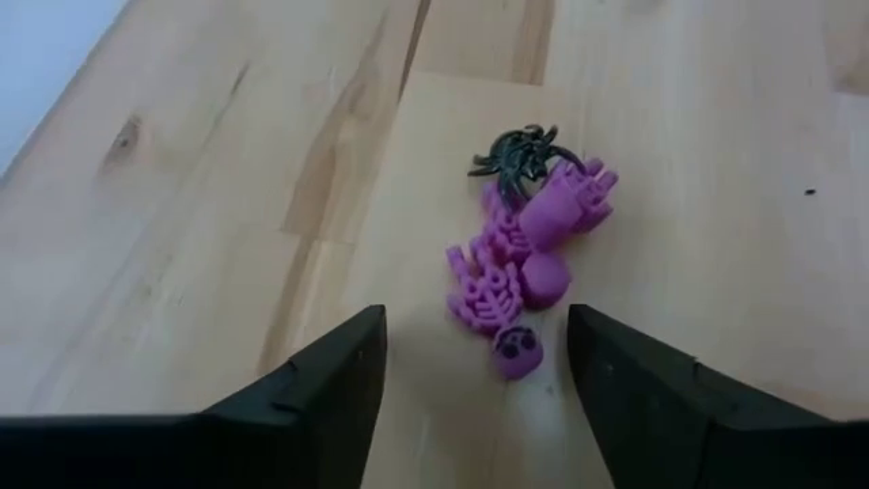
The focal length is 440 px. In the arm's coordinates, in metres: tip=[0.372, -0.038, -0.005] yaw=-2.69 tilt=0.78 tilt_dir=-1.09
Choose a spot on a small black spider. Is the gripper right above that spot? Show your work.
Small black spider: at (523, 150)
Where the gripper would land: (479, 325)
Gap right in the image ~ 0.014 m
Gap up in the image ~ 0.044 m
Image right, in the arm's axes = (cos(yaw), sin(yaw)) = (cos(-2.69), sin(-2.69)) = (-0.900, -0.436)
Image up, in the arm's axes = (-sin(yaw), cos(yaw)) = (0.436, -0.900)
Move = gap right * image right + gap up * image up = 0.014 * (-0.900, -0.436) + 0.044 * (0.436, -0.900) = (0.007, -0.046) m
New position = tip + move = (0.372, -0.038) + (0.007, -0.046) = (0.379, -0.084) m
Distance to move = sqrt(0.007**2 + (-0.046)**2) = 0.047 m
Lined up (within 0.02 m)? 0.047 >= 0.02, so no
